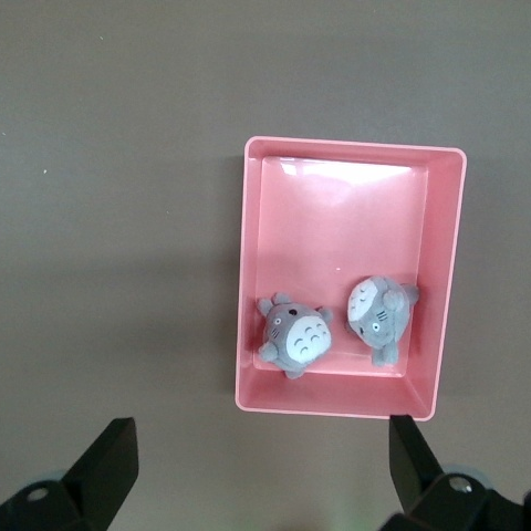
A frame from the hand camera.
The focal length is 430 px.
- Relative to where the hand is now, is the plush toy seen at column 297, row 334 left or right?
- Pretty sure it's right.
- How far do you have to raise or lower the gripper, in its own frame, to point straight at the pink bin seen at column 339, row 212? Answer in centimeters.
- The up/down offset of the pink bin seen at column 339, row 212 from the tool axis, in the gripper's own frame, is 8.4 centimeters up.
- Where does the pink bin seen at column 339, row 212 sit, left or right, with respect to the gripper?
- Pretty sure it's right.
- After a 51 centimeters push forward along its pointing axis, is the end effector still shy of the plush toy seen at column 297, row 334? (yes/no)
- No
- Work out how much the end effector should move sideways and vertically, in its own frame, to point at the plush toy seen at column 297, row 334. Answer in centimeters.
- It's 2.1 centimeters to the right and 6.5 centimeters down in the gripper's frame.
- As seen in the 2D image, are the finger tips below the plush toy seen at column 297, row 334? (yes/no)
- Yes.
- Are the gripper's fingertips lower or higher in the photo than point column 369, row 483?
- The gripper's fingertips are higher in the photo.
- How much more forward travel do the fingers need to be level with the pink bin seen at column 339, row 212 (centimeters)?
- 41.8 centimeters.
